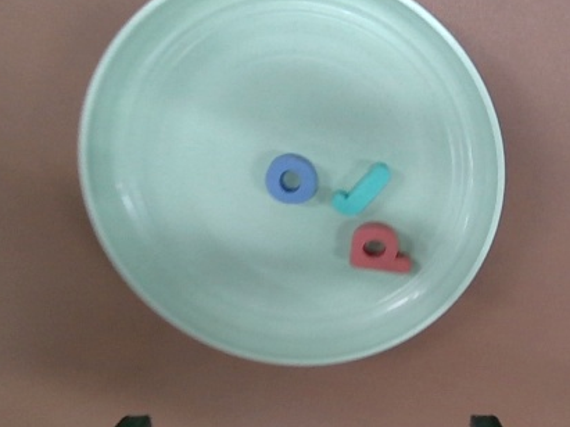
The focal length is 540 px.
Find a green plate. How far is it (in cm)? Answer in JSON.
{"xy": [261, 58], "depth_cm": 24.7}
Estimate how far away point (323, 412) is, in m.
0.337
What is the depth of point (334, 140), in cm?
26.3
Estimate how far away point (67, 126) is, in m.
0.268
